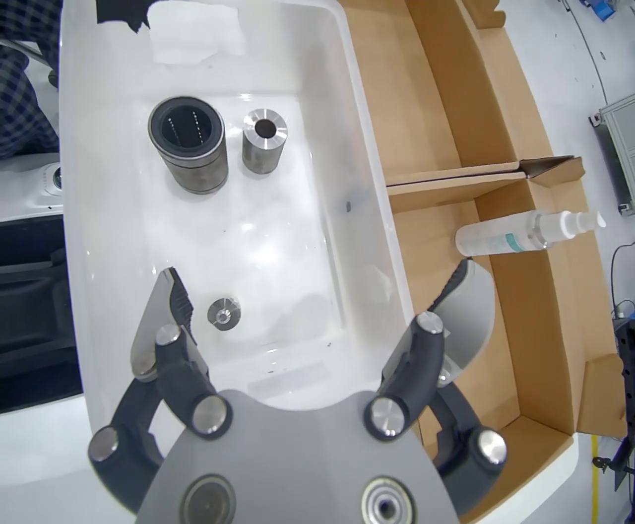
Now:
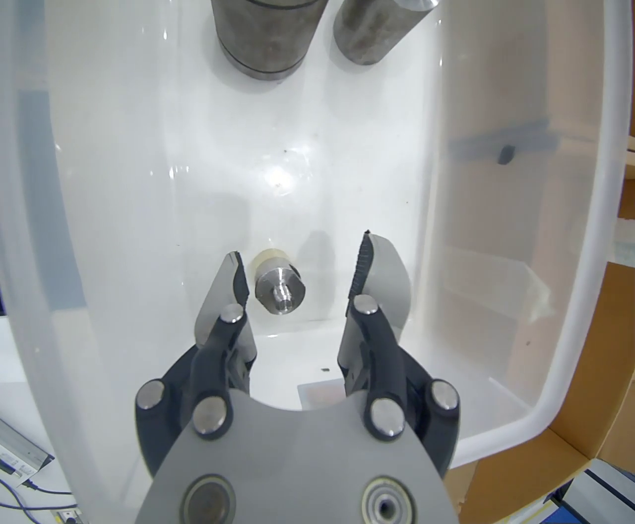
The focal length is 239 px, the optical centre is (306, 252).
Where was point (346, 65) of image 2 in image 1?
[254, 176]
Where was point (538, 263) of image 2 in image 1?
[376, 261]
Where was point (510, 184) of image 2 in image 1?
[355, 221]
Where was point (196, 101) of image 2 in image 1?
[164, 213]
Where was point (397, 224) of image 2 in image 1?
[313, 263]
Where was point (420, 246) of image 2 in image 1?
[334, 274]
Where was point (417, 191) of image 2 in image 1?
[321, 238]
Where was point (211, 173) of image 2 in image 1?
[177, 254]
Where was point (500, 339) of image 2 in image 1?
[382, 319]
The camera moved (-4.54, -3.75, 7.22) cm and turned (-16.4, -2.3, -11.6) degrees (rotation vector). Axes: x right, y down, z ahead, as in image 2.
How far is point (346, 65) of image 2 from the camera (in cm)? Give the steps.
In image 1: (254, 176)
Lens distortion: too large to triangulate
Depth ≈ 14.4 cm
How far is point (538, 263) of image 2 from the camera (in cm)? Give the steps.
In image 1: (376, 261)
Lens distortion: too large to triangulate
Depth ≈ 10.4 cm
